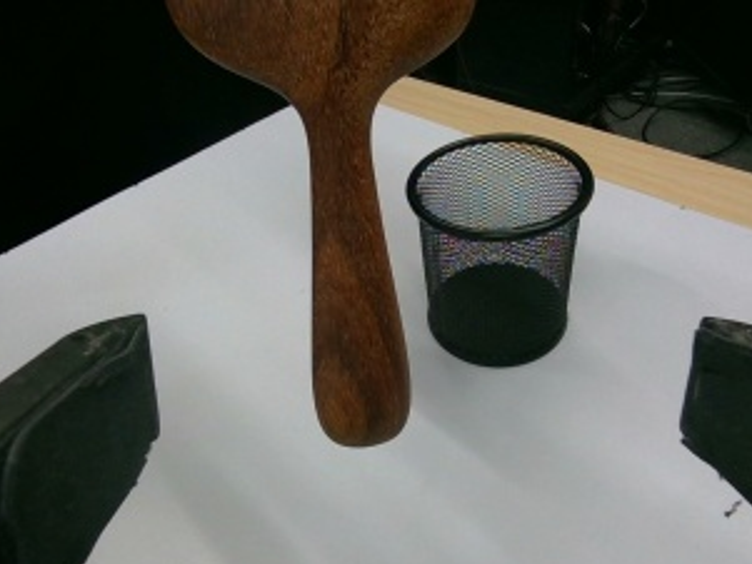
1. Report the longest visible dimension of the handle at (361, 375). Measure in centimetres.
9.6 cm.
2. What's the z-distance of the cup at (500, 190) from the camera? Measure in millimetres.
310 mm.
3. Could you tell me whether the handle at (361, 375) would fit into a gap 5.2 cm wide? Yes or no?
Yes.
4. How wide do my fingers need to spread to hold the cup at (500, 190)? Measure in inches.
2.9 in.
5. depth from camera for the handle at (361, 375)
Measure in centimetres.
15.6 cm.
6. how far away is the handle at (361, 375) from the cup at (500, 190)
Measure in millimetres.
192 mm.
